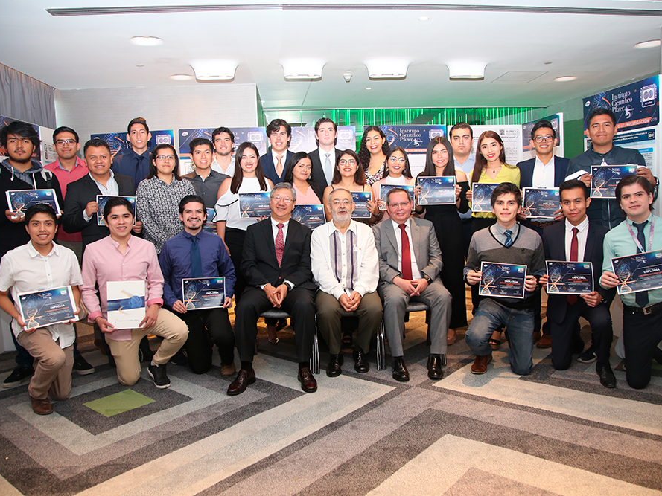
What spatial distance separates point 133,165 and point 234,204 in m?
1.28

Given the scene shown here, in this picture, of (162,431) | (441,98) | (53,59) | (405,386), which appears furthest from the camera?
(441,98)

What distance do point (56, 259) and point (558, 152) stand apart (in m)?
6.12

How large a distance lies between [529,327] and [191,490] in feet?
8.76

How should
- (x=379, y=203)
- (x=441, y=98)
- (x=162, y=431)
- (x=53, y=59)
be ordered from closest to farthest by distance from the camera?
(x=162, y=431)
(x=379, y=203)
(x=53, y=59)
(x=441, y=98)

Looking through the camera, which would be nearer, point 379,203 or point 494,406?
point 494,406

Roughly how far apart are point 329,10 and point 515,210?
272cm

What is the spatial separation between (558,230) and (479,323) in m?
1.00

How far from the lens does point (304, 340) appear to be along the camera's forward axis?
12.0ft

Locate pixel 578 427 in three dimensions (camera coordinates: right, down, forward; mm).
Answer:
(1484, 1081, 2803)

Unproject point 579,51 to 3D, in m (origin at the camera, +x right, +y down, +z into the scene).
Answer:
(3.47, -2.74, 6.52)

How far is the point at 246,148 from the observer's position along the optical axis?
452 cm

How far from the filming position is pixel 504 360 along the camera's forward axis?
4.04 meters

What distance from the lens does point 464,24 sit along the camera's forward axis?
5219 millimetres

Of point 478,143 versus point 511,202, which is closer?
point 511,202

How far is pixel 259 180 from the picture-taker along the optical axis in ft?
14.9

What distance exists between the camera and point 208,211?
4.44 metres

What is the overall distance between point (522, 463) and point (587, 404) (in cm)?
99

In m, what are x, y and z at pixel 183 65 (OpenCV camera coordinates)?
(-2.10, -2.61, 6.80)

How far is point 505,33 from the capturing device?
5597 mm

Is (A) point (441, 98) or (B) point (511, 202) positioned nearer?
(B) point (511, 202)

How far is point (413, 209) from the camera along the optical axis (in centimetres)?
444

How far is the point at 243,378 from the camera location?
3568mm
